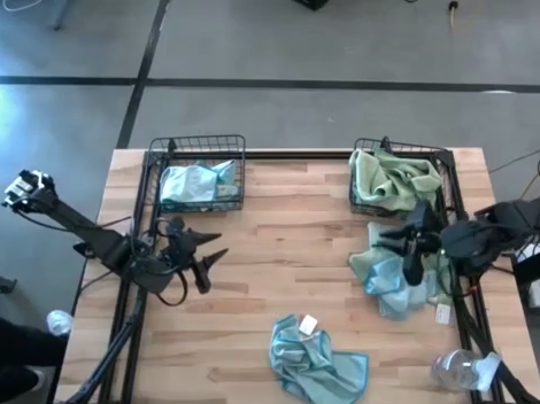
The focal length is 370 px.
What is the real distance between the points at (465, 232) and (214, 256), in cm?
51.8
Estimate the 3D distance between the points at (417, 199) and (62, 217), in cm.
72.1
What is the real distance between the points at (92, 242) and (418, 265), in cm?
63.3
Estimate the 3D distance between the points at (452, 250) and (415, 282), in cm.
9.0
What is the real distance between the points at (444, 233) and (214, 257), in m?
0.485
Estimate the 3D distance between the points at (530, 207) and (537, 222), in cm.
3.0
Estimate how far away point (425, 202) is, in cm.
75.5
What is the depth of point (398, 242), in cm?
73.1
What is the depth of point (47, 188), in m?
0.730
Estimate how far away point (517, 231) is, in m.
0.625
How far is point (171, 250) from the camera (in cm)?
77.4
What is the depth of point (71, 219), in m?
0.730
